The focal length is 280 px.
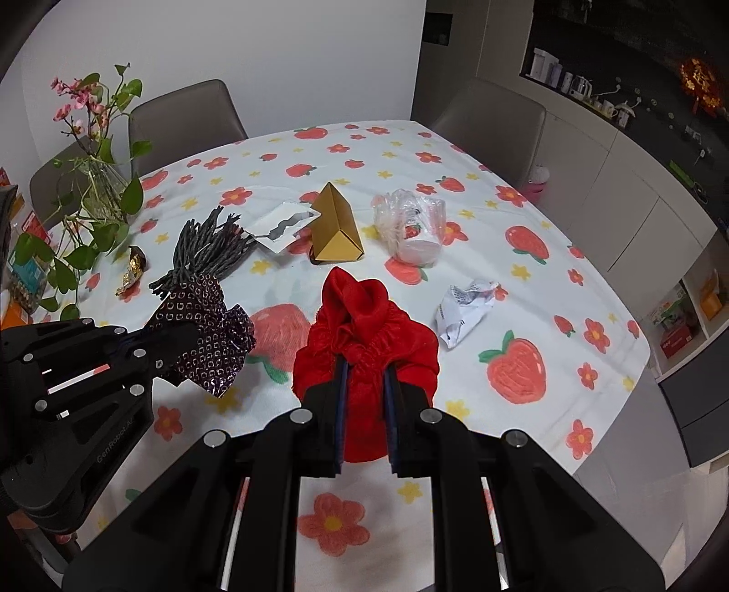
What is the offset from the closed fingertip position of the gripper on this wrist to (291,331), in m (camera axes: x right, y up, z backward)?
(-0.069, 0.000, -0.129)

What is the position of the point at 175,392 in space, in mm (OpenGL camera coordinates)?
(-176, -93, -207)

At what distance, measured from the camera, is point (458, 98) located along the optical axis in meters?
0.89

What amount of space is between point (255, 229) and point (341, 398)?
0.27 m

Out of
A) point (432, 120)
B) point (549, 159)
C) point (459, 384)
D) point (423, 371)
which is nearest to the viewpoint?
point (423, 371)

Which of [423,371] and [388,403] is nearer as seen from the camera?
[388,403]

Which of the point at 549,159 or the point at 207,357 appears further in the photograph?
the point at 549,159

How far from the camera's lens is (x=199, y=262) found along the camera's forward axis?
267mm

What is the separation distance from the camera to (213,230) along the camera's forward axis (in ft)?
0.92

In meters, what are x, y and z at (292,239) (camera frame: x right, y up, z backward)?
(-0.075, 0.057, -0.289)

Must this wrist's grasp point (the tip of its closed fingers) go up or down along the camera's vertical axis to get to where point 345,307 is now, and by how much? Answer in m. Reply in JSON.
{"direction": "up", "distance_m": 0.030}

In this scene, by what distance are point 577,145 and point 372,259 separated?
193.6 cm

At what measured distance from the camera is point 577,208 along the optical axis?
4.743 ft

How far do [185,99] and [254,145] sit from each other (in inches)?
20.34

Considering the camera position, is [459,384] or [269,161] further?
[269,161]

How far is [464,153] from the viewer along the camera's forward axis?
1.781 feet

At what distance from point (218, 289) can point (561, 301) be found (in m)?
0.38

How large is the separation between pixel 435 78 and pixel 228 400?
3034 millimetres

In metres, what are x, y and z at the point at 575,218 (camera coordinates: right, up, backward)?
(1.478, 0.520, -1.491)

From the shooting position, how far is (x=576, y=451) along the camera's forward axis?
0.19m

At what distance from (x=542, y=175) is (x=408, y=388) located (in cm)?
206.5

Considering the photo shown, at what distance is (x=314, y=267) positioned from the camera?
12.20 inches

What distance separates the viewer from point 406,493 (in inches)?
6.92

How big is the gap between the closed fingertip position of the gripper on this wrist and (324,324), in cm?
2.9

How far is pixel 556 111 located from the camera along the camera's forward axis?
50.31 inches

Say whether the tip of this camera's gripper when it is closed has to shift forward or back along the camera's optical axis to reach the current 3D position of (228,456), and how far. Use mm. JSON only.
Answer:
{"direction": "back", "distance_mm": 72}

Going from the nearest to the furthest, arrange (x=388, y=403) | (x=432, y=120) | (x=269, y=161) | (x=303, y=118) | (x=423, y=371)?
(x=388, y=403) → (x=423, y=371) → (x=269, y=161) → (x=303, y=118) → (x=432, y=120)
